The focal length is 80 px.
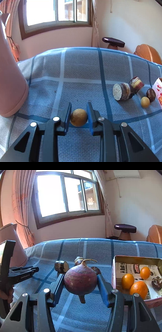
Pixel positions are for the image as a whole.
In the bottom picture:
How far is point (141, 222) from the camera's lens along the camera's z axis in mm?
1553

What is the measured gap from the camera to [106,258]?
0.26 m

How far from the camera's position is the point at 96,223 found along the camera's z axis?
6.082ft

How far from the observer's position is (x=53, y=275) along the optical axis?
232 millimetres

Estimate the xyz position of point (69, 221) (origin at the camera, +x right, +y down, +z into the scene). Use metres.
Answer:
(-0.200, -0.549, 1.309)

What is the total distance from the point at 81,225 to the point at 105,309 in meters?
1.55

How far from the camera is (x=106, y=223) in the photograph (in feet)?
6.81

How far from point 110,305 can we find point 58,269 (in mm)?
198

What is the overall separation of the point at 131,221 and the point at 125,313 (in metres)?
2.40

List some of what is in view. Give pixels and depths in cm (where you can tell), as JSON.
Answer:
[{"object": "open tin", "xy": [145, 259], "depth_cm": 18.4}, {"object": "round purple radish", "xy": [80, 279], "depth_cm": 9.1}, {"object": "dark fruit", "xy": [157, 283]}]

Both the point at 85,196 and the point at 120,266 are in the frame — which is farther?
the point at 85,196

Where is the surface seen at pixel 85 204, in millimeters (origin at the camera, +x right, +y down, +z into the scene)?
(98, -1066, 1517)

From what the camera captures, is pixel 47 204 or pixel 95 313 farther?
pixel 47 204

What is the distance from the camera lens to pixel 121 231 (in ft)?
5.63

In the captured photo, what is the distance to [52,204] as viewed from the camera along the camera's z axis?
1076 mm

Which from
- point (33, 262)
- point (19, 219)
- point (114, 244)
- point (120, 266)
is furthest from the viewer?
point (19, 219)

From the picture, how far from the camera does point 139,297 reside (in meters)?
0.05

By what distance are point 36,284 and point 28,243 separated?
0.84 m
